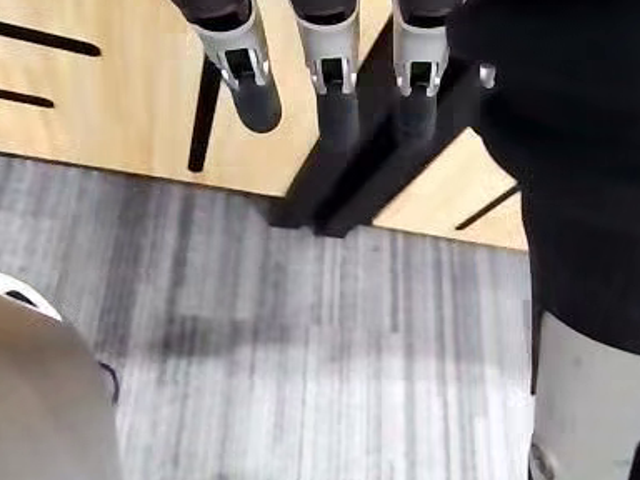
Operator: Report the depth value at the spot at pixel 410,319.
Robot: Roughly 73.8 centimetres from the viewpoint.
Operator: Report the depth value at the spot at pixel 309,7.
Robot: Roughly 13.6 centimetres from the viewpoint.
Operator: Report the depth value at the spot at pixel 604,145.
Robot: Roughly 5.9 centimetres from the viewpoint.
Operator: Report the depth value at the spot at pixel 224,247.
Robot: Roughly 71.7 centimetres from the viewpoint.
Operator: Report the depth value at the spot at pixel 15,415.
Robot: Roughly 19.4 centimetres from the viewpoint.
